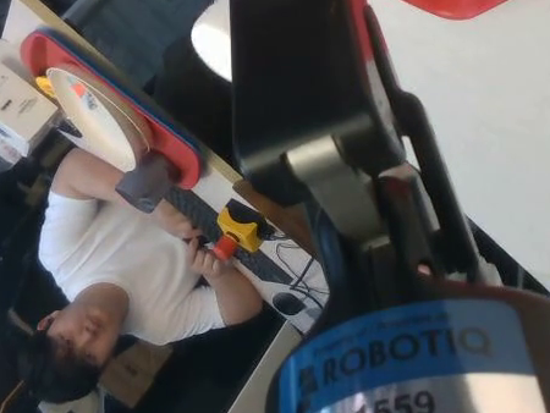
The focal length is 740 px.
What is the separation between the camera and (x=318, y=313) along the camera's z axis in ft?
5.701

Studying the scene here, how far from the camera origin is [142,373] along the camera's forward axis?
340.4 cm

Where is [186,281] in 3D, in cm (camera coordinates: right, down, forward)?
(-23.9, 20.3, 202.0)

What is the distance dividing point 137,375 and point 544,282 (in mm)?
2823

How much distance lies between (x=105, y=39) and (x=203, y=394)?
1.624m

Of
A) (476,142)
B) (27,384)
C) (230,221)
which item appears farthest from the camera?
(27,384)

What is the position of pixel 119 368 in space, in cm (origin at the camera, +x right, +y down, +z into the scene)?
(-69.3, 72.1, 336.5)

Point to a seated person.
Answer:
(132, 258)

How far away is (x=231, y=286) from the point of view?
1.895m

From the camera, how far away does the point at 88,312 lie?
6.324 ft

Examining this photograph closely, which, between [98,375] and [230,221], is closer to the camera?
[230,221]

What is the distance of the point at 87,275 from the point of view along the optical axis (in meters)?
1.965

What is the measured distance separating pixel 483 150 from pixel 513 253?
176mm

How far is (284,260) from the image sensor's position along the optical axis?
1.570 metres

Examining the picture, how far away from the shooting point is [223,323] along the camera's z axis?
2013mm

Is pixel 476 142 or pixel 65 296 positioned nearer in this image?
pixel 476 142

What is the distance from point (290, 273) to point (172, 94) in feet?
1.545

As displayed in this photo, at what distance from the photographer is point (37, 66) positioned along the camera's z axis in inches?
53.65
